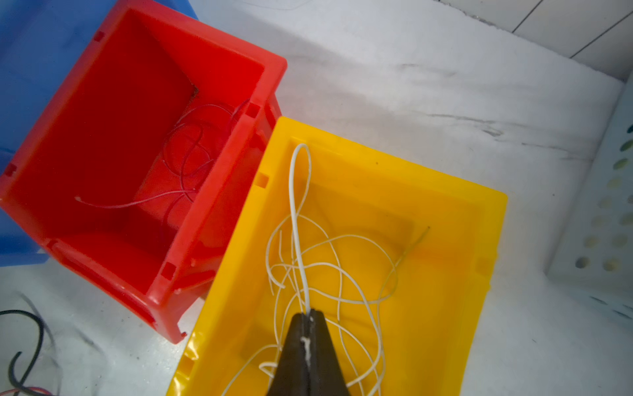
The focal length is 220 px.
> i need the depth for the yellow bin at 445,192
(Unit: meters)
0.107 m
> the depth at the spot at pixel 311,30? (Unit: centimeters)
21.7 cm
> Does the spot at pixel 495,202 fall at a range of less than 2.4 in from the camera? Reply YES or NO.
NO
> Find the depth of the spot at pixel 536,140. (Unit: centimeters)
18.4 cm
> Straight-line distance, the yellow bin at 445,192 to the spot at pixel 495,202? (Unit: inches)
0.9 in
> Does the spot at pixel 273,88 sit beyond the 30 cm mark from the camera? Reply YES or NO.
NO
